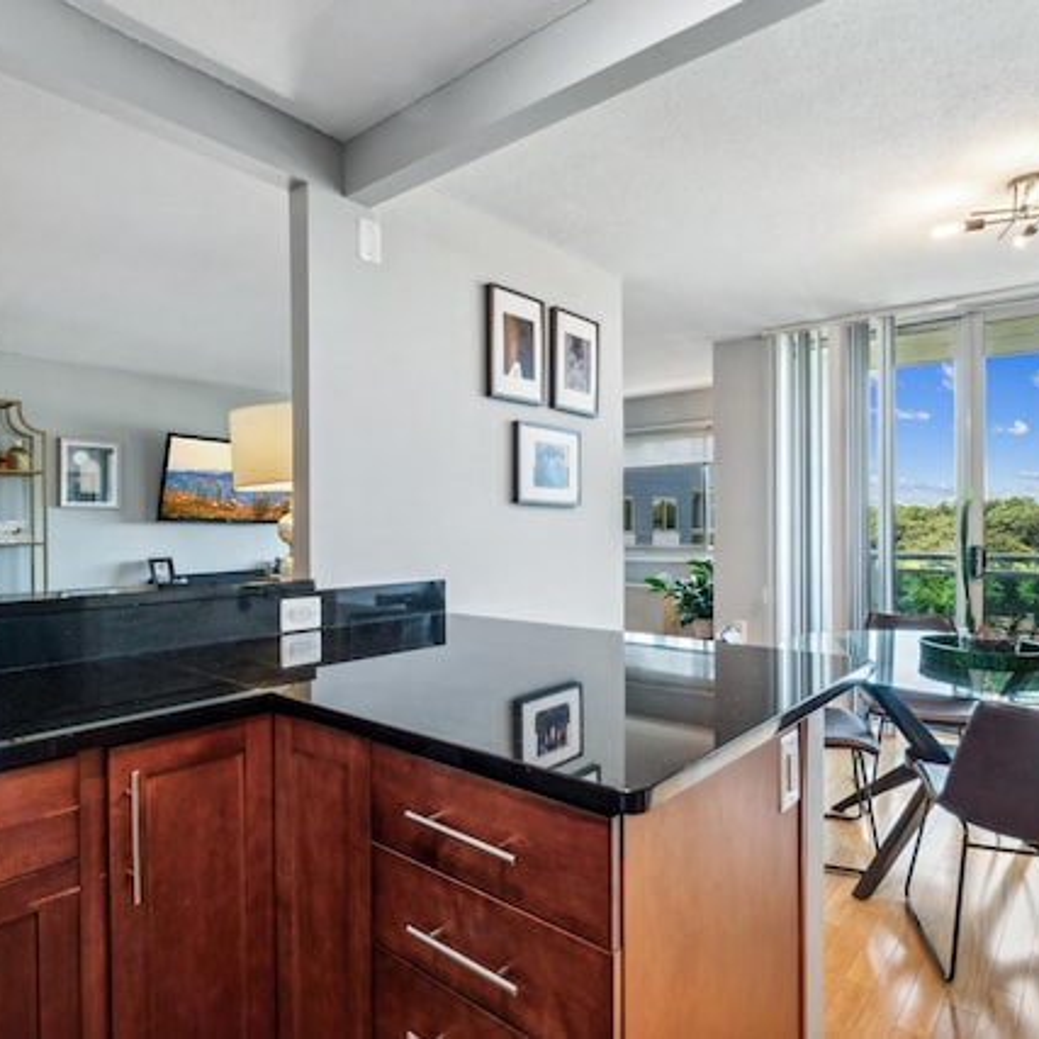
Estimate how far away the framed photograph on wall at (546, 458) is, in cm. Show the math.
Edges: (546, 425), (546, 507)
Real span: about 31.5 cm
Apparent span = 507 - 425 = 82 px
Focal length: about 720 px
Distance from the camera = focal length * real span / apparent span = 720 * 31.5 / 82 = 276.6 cm
